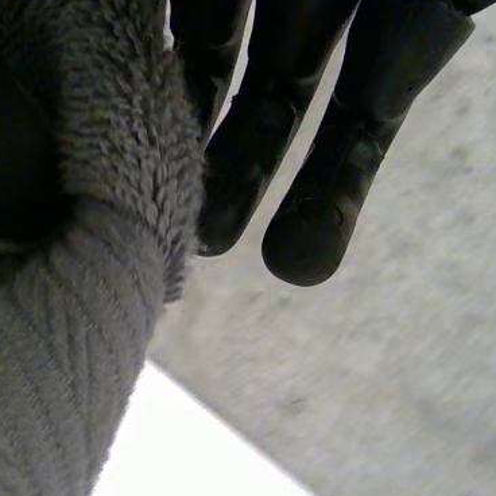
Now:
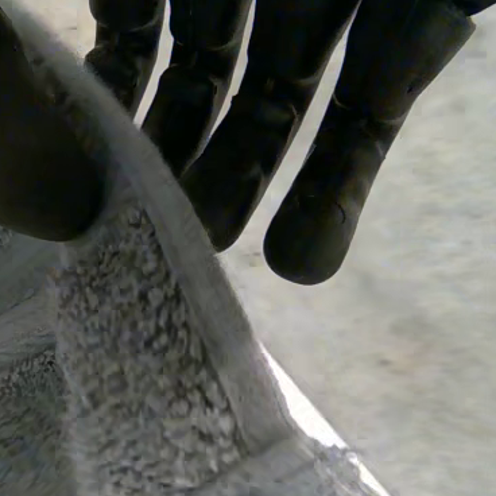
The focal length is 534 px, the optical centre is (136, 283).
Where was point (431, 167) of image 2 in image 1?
[460, 277]
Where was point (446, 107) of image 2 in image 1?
[455, 219]
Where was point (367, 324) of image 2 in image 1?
[443, 458]
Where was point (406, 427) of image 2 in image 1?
out of view
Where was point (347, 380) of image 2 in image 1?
out of view
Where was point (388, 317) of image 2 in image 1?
[465, 445]
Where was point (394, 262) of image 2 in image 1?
[451, 381]
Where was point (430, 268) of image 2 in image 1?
[494, 381]
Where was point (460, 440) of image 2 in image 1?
out of view
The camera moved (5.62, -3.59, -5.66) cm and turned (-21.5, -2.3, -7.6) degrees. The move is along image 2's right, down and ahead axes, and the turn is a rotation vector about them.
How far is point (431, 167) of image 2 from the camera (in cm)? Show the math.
In image 1: (460, 277)
Lens distortion: small
Without the rotation = (460, 277) rotated by (21.5, 2.3, 7.6) degrees = (524, 114)
Disparity in x = 524 - 431 = 93 px
Pixels from centre = 524 - 136 = 388 px
Depth = (focal length * move right - pixels from centre * move ahead) / disparity = (534 * 5.62 - 388 * (-5.66)) / 93 = (3001.08 - (-2196.08)) / 93 = 5197.16 / 93 = 55.9 cm
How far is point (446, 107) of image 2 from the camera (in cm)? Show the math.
In image 1: (455, 219)
Lens distortion: small
Without the rotation = (455, 219) rotated by (21.5, 2.3, 7.6) degrees = (544, 45)
Disparity in x = 544 - 446 = 98 px
Pixels from centre = 544 - 136 = 408 px
Depth = (focal length * move right - pixels from centre * move ahead) / disparity = (534 * 5.62 - 408 * (-5.66)) / 98 = (3001.08 - (-2309.28)) / 98 = 5310.36 / 98 = 54.2 cm
